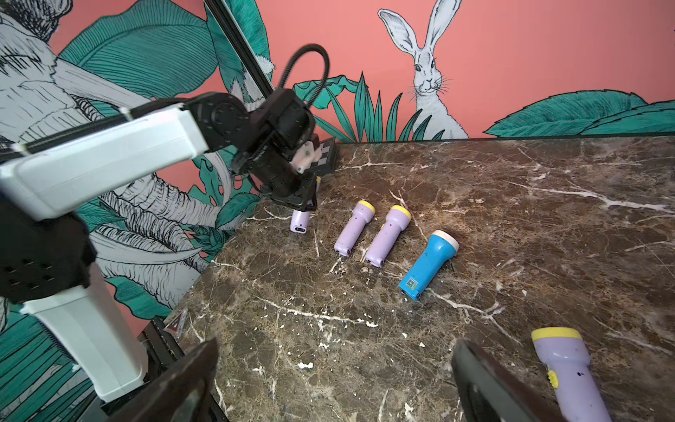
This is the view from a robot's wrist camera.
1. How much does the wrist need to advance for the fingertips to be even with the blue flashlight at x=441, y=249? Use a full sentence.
Looking down the gripper's axis, the fingertips are behind the blue flashlight at x=441, y=249 by 26.9cm.
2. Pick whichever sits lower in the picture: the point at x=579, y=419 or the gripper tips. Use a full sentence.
The point at x=579, y=419 is lower in the picture.
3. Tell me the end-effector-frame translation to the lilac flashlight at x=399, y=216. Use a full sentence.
In the gripper's frame, the offset from the fingertips to the lilac flashlight at x=399, y=216 is 12.6cm to the right, 12.1cm down and 36.1cm forward.
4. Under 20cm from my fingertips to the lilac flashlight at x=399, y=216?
No.
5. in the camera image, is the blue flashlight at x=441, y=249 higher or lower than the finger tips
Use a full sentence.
In the camera image, the blue flashlight at x=441, y=249 appears higher than the finger tips.
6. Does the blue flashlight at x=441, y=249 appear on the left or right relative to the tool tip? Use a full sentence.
To bring the tool in line with the blue flashlight at x=441, y=249, nudge it right.
